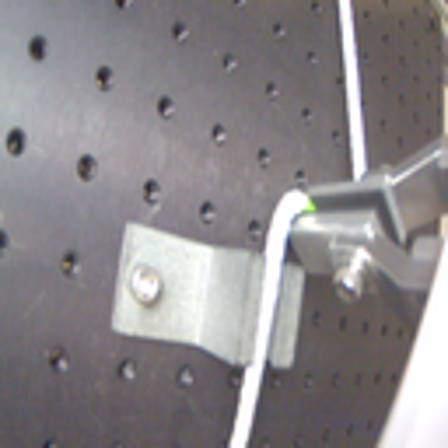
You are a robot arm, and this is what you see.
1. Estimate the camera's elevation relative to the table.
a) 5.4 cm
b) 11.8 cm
b
